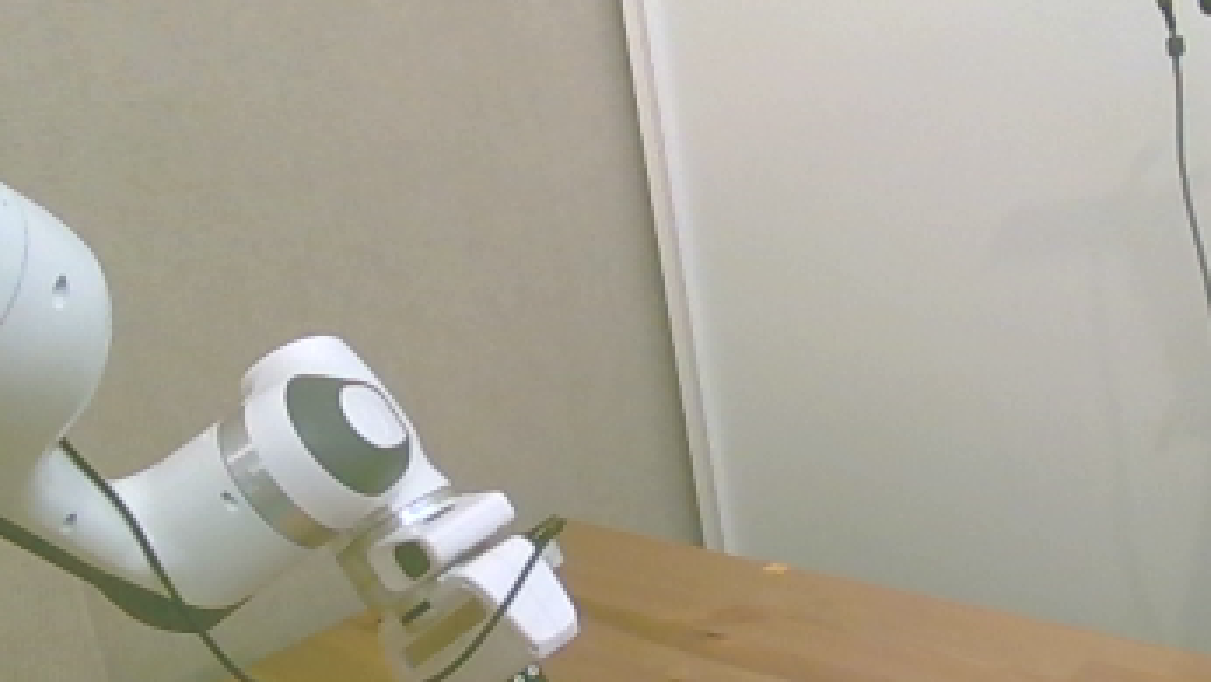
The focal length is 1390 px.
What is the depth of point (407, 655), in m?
0.938
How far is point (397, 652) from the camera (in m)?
0.941
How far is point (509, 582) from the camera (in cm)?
82.2
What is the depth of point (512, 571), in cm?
82.7
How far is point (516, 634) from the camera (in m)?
0.821
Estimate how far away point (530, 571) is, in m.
0.832
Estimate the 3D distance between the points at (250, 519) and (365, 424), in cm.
8.2
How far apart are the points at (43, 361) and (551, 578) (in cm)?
32.9
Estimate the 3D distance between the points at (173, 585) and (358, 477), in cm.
12.0
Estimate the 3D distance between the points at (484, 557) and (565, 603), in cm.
5.5
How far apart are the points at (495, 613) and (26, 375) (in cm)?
31.8
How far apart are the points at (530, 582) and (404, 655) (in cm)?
16.8
